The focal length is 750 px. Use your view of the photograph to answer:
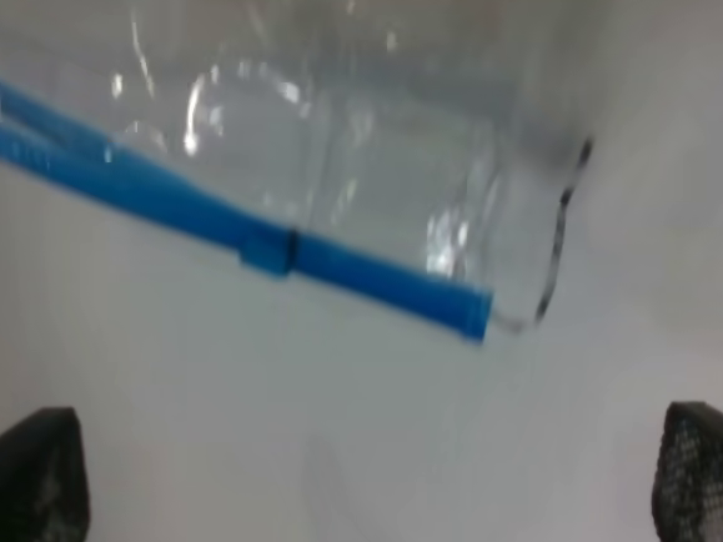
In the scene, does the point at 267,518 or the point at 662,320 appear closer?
the point at 662,320

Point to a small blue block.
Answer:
(270, 254)

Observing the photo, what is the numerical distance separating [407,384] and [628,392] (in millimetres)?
57

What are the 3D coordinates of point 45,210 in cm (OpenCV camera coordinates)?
(-12.1, -2.3, 28.8)

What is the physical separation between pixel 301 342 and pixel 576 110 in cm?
10.1

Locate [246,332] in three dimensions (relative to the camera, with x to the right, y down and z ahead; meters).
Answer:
(-0.036, 0.019, 0.234)

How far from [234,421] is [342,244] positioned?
7.2 centimetres

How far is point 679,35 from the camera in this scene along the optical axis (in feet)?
0.53

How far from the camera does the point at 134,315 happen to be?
0.26m

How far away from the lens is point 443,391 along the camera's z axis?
0.643ft

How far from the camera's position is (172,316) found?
0.25 metres

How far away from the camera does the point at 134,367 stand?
0.872 ft

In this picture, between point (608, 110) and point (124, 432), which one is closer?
point (608, 110)

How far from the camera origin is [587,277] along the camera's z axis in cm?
17.4

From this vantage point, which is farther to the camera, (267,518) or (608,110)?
(267,518)

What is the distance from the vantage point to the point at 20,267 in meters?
0.30

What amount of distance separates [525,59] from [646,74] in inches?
1.10

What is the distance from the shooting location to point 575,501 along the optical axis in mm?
178
